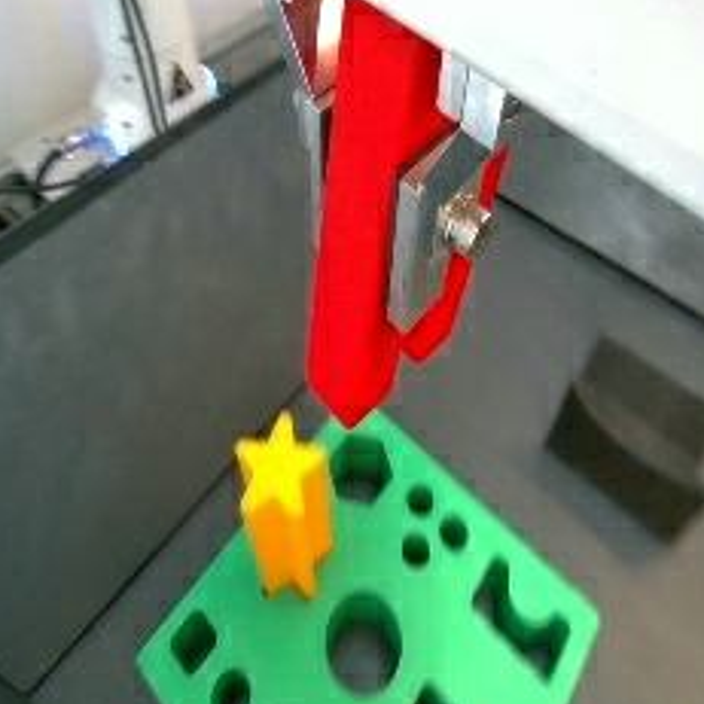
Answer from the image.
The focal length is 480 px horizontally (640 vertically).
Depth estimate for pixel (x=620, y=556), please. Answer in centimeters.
40.6 cm
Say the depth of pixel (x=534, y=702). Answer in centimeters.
30.7 cm
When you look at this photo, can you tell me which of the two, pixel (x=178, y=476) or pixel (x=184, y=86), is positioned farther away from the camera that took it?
pixel (x=184, y=86)
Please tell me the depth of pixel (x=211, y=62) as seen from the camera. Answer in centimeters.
89.6 cm
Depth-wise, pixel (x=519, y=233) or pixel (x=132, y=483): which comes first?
pixel (x=132, y=483)
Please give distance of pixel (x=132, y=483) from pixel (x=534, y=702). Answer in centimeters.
32.7 cm
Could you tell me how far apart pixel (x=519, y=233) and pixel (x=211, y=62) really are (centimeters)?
63.0 cm
